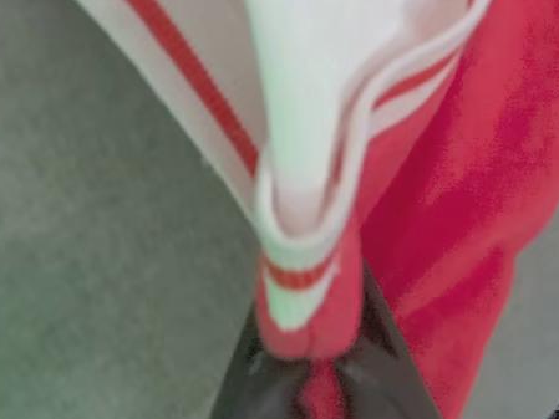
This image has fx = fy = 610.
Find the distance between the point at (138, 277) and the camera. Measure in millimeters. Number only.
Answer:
126
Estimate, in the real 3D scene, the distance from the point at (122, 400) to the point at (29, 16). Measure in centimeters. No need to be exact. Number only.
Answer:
8
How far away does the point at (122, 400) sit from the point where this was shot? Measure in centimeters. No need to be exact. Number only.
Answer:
13
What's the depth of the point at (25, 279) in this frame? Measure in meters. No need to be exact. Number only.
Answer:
0.11
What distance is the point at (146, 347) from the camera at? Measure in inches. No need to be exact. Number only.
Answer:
5
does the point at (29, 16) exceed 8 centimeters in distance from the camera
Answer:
Yes.
